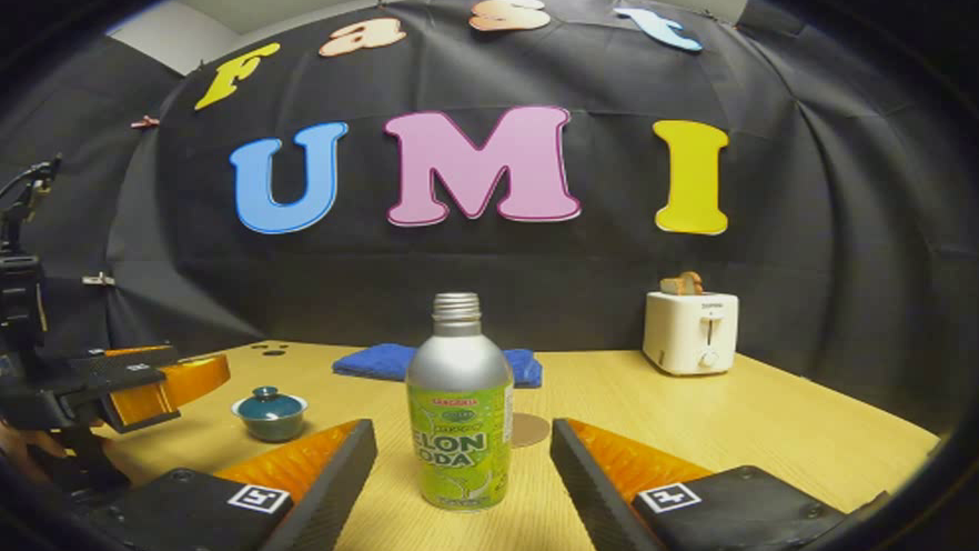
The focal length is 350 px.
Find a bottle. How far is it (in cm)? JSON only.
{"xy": [458, 369], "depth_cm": 18.6}
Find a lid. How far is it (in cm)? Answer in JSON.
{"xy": [266, 406], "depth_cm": 30.1}
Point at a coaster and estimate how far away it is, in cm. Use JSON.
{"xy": [528, 424], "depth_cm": 37.0}
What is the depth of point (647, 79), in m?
0.545
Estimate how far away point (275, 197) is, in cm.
66.9
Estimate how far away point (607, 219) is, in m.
0.619
